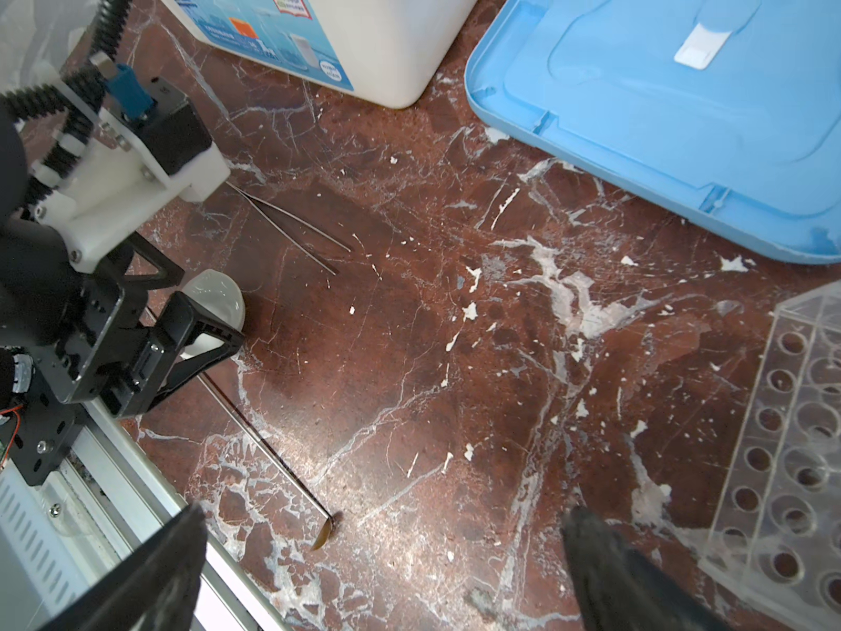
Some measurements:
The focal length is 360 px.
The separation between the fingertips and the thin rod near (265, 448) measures 7.1 inches.
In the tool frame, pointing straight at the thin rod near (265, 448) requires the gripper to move down.
